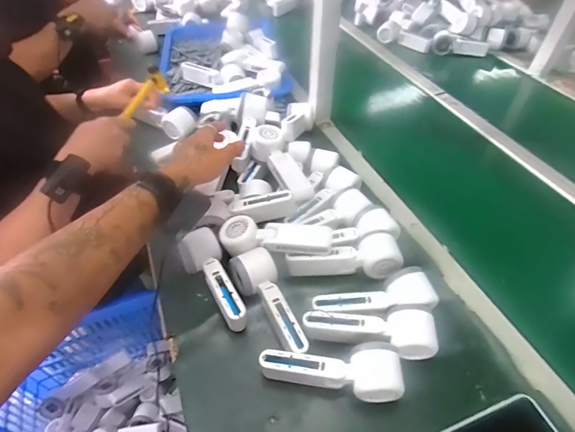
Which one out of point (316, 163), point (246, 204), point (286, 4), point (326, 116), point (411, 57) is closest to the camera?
point (246, 204)

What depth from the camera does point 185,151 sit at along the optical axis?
48.4 centimetres

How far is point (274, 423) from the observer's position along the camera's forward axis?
1.356 feet

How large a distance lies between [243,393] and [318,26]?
0.630m

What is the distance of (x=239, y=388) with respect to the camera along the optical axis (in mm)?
432

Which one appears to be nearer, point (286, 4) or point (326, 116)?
point (326, 116)

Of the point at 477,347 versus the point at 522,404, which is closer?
the point at 522,404

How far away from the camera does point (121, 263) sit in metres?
0.394

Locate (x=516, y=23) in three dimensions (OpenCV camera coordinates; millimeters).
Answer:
(738, -619, 1150)

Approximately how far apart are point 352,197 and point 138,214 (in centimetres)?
33.0

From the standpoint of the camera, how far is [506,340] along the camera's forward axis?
468mm

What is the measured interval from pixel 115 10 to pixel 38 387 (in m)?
0.983

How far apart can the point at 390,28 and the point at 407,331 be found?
1002mm

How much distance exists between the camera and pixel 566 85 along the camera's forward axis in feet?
3.157

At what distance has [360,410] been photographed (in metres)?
0.420

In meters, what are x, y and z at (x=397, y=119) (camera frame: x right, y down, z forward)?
(0.313, -0.272, 1.017)

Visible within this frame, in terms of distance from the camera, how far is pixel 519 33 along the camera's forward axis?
1067 millimetres

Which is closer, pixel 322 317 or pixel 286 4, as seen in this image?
pixel 322 317

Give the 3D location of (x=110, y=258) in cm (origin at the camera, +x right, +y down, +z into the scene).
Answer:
(-17.9, 4.3, 36.8)

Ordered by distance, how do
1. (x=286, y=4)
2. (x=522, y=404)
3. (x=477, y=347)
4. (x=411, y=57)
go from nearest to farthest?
(x=522, y=404)
(x=477, y=347)
(x=411, y=57)
(x=286, y=4)

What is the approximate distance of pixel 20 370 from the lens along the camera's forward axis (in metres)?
0.292

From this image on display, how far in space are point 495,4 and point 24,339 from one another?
1408mm

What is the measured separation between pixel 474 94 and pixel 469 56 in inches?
4.83
